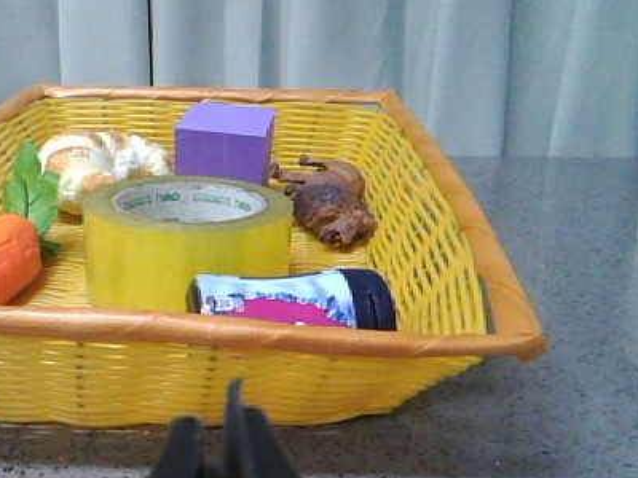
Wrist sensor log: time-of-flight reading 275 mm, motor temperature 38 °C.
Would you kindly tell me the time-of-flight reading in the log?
The time-of-flight reading is 275 mm.
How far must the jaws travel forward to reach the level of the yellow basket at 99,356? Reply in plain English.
5.4in or so.
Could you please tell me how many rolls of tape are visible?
One roll
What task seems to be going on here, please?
The robot seems to be picking items from a container or placing them into it.
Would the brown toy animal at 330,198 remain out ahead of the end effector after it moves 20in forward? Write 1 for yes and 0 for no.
0
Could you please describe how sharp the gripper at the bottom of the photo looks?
Blurry and out of focus
